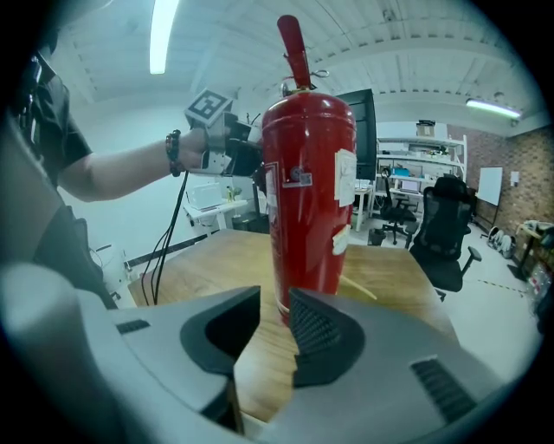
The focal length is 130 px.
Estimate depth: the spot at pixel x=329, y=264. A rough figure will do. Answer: 16 cm
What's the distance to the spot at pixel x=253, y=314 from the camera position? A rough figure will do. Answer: 9 cm
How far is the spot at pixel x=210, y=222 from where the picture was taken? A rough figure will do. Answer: 212 cm
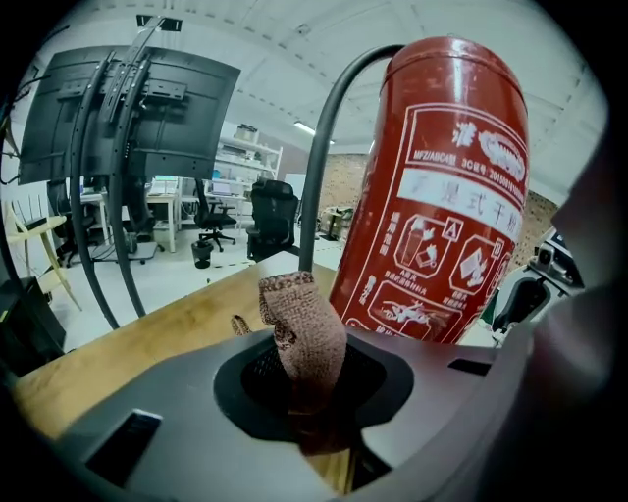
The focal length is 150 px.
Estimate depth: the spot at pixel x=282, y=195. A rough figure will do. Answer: 148 cm
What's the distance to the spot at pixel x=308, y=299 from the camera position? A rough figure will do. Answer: 7 cm
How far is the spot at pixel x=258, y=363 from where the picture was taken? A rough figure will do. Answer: 6 cm
